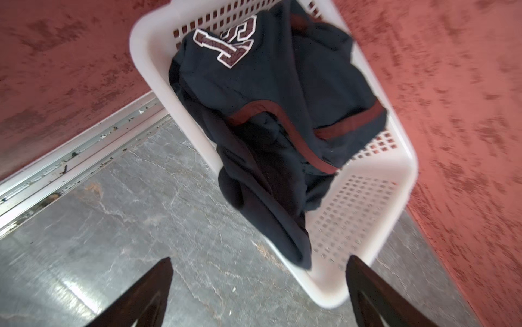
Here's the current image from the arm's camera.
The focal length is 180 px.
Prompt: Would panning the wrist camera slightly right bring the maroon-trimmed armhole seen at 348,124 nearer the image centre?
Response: yes

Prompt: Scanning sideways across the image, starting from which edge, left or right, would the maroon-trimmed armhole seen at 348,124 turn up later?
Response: left

